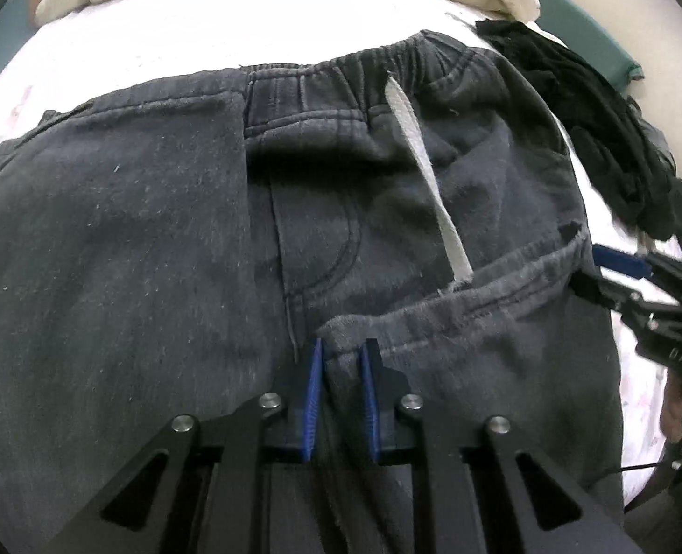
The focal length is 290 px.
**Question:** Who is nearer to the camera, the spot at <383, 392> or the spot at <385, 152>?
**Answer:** The spot at <383, 392>

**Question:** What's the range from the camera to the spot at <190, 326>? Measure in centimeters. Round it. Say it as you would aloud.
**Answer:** Eleven centimetres

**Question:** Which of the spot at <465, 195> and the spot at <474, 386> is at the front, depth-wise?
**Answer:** The spot at <474, 386>

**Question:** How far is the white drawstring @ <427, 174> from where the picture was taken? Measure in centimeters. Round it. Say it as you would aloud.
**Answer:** Fourteen centimetres

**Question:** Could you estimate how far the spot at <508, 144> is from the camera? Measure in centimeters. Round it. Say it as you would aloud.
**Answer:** Sixteen centimetres

